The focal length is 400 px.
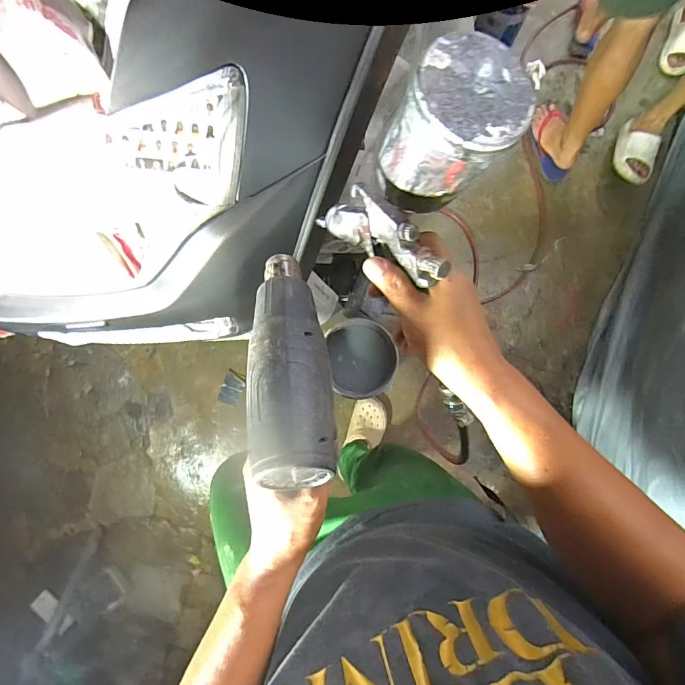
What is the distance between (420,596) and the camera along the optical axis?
0.970 ft

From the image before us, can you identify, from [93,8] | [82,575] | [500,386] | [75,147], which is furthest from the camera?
[82,575]

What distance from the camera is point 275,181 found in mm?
528

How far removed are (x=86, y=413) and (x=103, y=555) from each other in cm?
48.0

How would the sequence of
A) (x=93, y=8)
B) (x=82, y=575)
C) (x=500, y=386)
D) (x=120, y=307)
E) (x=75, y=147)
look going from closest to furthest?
(x=500, y=386) < (x=93, y=8) < (x=75, y=147) < (x=120, y=307) < (x=82, y=575)

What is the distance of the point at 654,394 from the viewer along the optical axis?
3.314 feet

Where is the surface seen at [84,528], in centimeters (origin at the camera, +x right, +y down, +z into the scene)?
(-86.4, 62.3, 133.8)

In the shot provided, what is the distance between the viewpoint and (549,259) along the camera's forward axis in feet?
4.81

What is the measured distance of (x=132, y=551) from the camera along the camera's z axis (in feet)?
4.39

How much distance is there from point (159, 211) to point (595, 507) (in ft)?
1.78

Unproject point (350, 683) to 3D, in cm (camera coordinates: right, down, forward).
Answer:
(0.6, 22.4, 26.2)

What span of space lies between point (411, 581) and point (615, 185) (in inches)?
63.23

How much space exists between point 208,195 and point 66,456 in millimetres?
1261

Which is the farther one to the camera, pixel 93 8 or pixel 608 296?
pixel 608 296

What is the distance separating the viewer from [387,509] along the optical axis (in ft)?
1.65

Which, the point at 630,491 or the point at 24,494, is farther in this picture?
the point at 24,494

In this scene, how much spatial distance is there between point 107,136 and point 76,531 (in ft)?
4.69

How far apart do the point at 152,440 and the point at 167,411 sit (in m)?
0.11

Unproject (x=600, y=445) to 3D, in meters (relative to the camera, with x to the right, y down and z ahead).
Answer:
(0.756, 0.302, 1.168)

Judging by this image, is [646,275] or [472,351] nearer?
[472,351]

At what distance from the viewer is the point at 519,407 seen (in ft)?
0.99

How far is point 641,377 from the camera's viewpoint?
43.65 inches

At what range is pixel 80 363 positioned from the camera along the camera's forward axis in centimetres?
136.7
